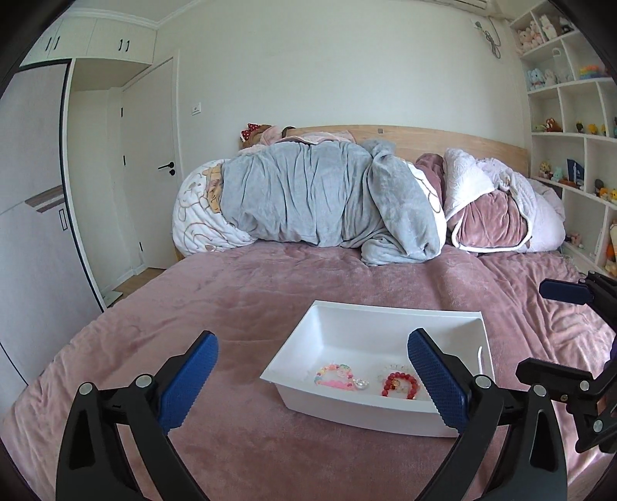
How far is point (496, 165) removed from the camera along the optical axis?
0.839 metres

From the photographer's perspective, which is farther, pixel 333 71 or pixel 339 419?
pixel 333 71

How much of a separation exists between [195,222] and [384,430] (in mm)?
900

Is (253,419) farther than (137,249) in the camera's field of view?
No

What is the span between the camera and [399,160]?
0.717 m

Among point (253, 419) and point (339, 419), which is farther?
point (253, 419)

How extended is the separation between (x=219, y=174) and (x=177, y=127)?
1141 millimetres

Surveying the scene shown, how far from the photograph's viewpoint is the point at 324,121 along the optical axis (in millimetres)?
1224

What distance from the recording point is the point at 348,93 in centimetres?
111.7

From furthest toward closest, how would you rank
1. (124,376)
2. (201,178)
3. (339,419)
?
(201,178) > (124,376) > (339,419)

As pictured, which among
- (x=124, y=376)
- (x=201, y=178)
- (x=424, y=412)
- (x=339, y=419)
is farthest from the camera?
(x=201, y=178)

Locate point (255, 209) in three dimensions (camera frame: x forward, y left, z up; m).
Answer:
(0.841, 0.204, 0.208)

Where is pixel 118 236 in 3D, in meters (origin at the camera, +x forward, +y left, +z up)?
(1.821, 1.960, 0.301)

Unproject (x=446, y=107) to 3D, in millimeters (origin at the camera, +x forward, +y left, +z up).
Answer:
(994, -804, 939)

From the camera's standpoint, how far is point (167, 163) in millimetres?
1589

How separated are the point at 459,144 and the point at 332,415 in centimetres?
146.1

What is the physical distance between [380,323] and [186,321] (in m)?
0.438

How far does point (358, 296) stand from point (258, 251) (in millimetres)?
467

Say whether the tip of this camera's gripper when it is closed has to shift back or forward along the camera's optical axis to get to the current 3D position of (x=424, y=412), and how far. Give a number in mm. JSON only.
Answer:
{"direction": "forward", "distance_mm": 58}

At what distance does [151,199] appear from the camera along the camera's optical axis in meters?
1.779

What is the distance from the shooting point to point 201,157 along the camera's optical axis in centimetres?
150.6

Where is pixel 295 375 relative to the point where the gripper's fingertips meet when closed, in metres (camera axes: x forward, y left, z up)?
(0.216, 0.024, -0.138)

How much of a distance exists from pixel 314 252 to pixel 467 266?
535 mm

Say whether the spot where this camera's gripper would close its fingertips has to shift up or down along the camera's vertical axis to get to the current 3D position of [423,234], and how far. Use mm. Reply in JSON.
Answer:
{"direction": "up", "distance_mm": 129}

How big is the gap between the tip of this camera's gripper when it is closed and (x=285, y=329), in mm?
391

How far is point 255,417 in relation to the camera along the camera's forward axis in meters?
0.301

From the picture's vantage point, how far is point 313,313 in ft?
1.329
